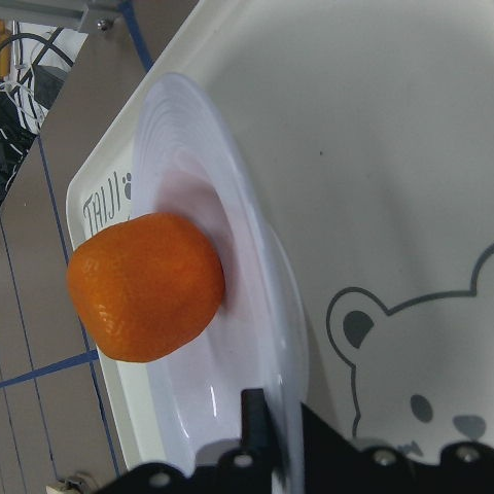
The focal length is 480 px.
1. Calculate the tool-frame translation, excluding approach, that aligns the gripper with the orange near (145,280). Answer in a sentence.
It's 5.3 cm left and 4.0 cm up in the gripper's frame.
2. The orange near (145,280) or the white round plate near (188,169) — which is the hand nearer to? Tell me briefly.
Closer one's the orange.
